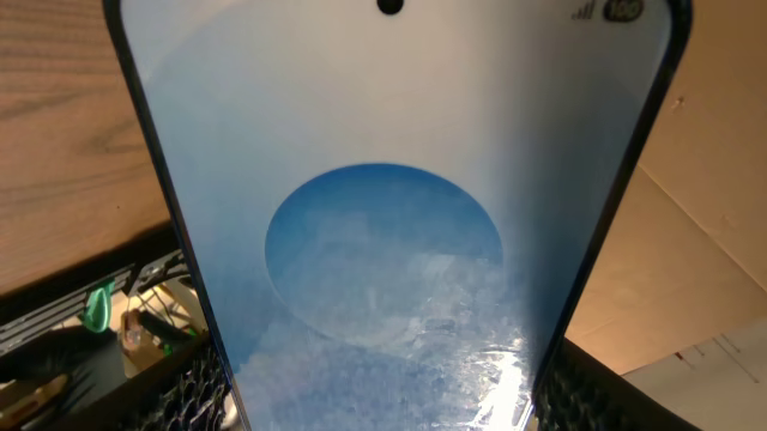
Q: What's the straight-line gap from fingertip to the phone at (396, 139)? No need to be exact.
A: Roughly 2 in.
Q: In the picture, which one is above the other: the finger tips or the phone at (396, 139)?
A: The phone at (396, 139).
